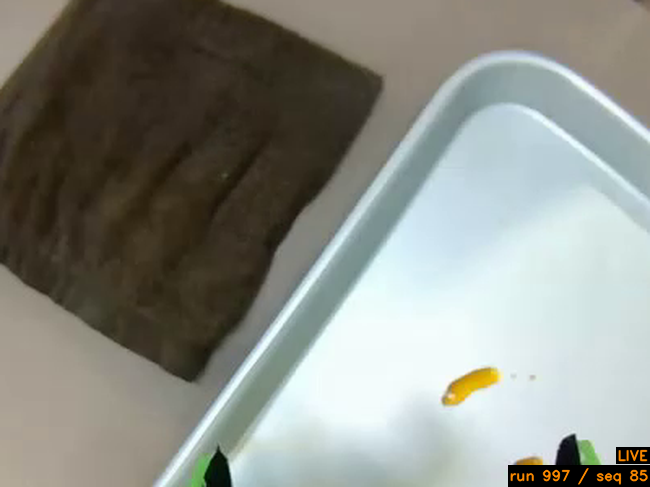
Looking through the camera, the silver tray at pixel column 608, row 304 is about 25.8cm away.
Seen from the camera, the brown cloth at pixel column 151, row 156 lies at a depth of 25.1cm.
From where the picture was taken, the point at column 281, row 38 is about 27.0cm away.
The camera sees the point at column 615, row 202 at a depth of 27.1cm.
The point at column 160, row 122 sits 25.6cm from the camera.
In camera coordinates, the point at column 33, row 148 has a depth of 24.9cm.
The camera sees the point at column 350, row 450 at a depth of 23.5cm.
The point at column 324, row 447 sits 23.5cm from the camera.
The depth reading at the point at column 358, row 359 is 24.4cm.
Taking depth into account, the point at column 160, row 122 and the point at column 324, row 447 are 15.9cm apart.
